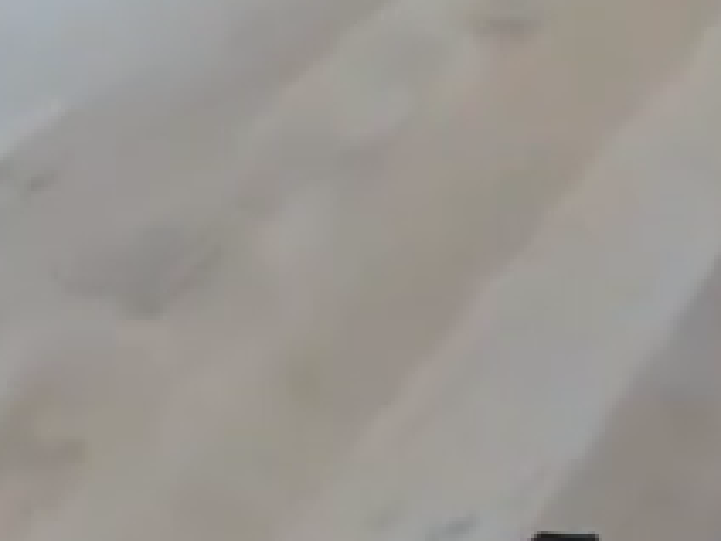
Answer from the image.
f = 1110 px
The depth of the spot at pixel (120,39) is 37.4 cm.
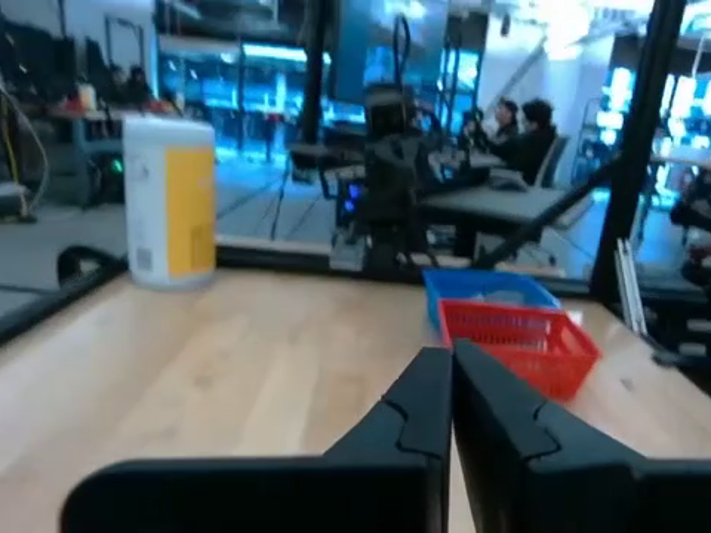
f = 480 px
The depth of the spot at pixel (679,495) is 3.3 cm.
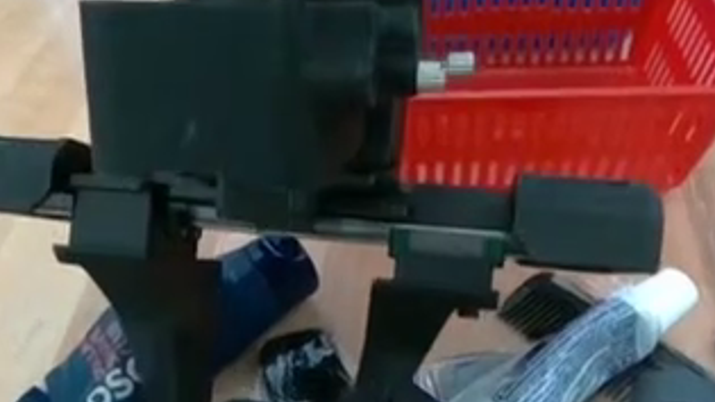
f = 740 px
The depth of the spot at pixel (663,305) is 23.5 cm.
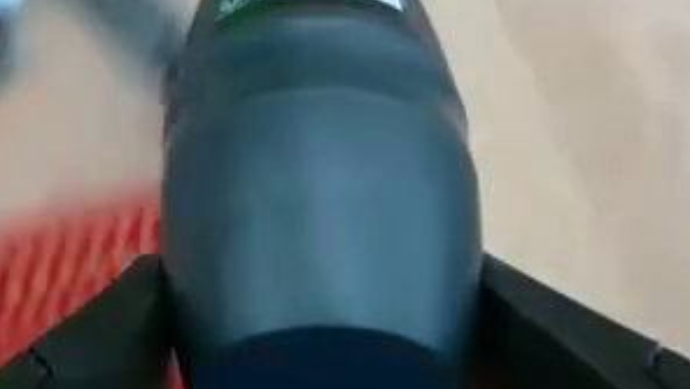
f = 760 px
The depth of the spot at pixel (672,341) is 29.1 cm.
